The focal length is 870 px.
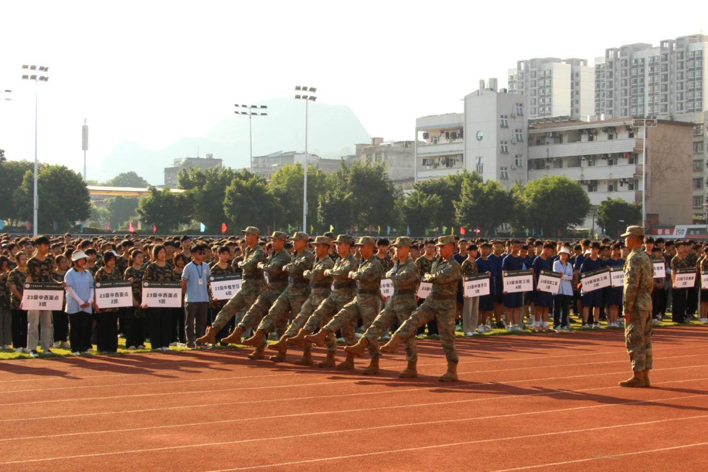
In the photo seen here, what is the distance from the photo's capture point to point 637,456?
344 inches

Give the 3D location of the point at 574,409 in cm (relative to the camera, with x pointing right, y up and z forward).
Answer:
(284, -224, 1121)

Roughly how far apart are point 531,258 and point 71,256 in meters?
11.2

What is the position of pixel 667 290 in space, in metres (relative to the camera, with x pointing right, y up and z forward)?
(9.14, -1.57, 25.41)

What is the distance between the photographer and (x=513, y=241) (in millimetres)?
21938

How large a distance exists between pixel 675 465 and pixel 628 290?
4.76 metres

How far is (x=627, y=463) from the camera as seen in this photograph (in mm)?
8477

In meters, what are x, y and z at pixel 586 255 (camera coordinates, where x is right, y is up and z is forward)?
(6.00, -0.51, 22.48)

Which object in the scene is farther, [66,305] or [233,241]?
[233,241]

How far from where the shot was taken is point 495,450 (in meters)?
8.96

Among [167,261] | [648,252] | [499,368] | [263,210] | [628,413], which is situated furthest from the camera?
[263,210]

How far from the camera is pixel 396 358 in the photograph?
640 inches

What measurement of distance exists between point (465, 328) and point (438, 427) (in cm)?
1053

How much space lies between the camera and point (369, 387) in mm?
12828

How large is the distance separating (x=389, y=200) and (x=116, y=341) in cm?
6349

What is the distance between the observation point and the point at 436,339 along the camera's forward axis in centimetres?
1988

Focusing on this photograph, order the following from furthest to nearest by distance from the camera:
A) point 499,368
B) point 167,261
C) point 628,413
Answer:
point 167,261
point 499,368
point 628,413

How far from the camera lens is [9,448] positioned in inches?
353

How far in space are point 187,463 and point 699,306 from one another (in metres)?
19.8

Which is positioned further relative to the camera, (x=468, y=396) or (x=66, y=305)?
(x=66, y=305)

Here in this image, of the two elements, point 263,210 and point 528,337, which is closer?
point 528,337

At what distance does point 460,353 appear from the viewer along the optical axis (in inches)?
679

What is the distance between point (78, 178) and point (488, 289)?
59.0 meters
